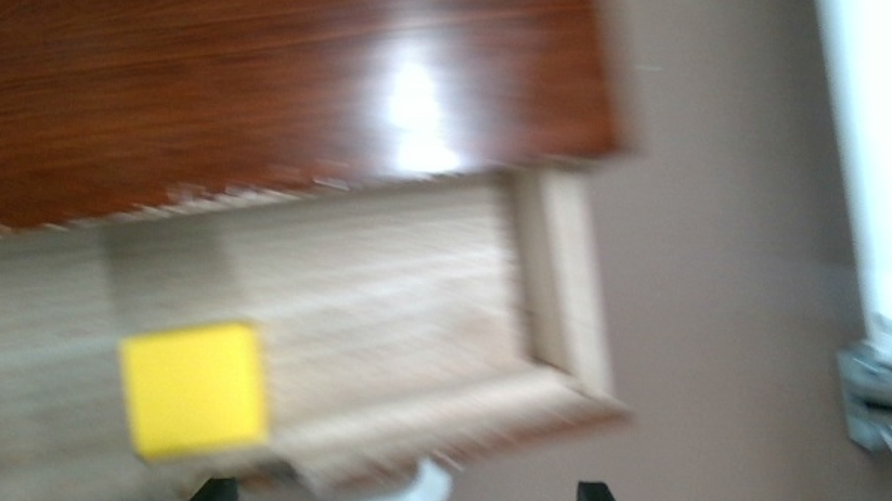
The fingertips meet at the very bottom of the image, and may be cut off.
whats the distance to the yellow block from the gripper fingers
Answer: 15.3 centimeters
